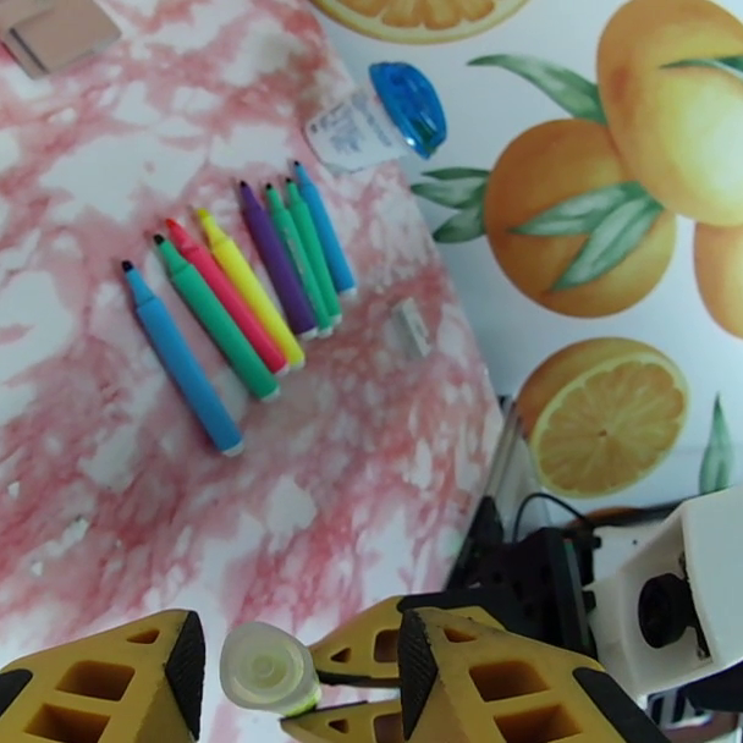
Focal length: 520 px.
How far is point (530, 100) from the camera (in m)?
0.520
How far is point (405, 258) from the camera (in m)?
0.540
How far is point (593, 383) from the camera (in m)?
0.656
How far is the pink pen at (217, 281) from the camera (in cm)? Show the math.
Actual size: about 12.1 cm
Edge pixels: (169, 218), (285, 371)
Size in the image = sqrt((285 - 169)^2 + (371 - 218)^2) = 192 px
Depth = focal length * actual size / size in the image = 520 * 12.1 / 192 = 32.8 cm
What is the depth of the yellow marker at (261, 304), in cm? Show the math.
Actual size: about 12.3 cm
Edge pixels: (198, 210), (302, 366)
Size in the image = sqrt((302 - 198)^2 + (366 - 210)^2) = 187 px
Depth = focal length * actual size / size in the image = 520 * 12.3 / 187 = 34.2 cm
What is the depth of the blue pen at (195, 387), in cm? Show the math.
Actual size: about 12.3 cm
Edge pixels: (122, 267), (236, 455)
Size in the image = sqrt((236 - 122)^2 + (455 - 267)^2) = 220 px
Depth = focal length * actual size / size in the image = 520 * 12.3 / 220 = 29.1 cm
